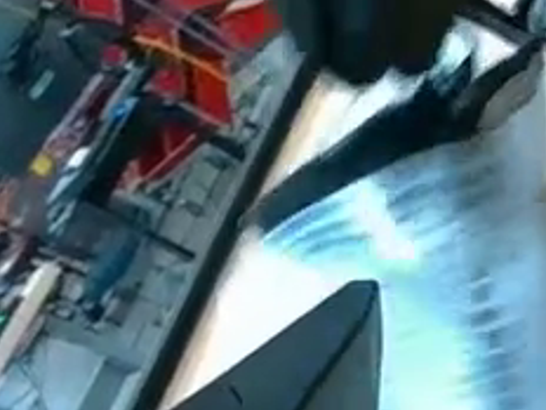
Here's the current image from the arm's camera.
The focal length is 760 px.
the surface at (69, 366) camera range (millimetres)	3084
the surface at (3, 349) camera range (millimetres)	2489
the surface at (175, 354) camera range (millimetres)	625
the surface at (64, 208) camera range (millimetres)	3181
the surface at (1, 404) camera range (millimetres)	2975
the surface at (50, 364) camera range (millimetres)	3062
